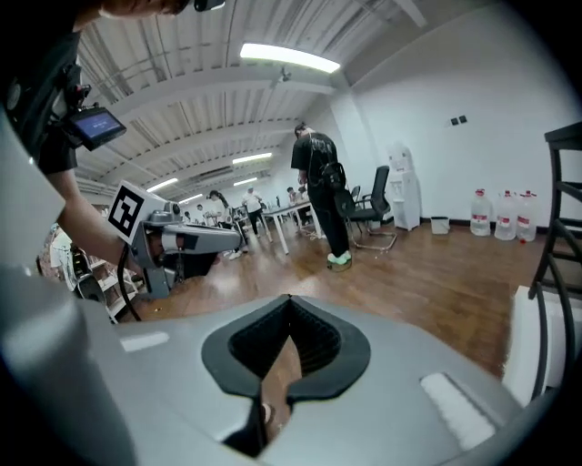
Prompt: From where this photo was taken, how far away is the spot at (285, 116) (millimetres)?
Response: 2534 mm

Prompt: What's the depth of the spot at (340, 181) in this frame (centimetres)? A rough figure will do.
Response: 113 cm

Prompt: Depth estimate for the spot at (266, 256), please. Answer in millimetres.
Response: 2372 mm

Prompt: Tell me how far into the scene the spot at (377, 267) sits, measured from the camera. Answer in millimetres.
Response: 1158 mm

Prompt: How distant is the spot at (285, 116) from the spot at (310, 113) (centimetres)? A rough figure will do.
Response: 55 cm

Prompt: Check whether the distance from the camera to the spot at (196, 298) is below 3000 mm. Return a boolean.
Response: True

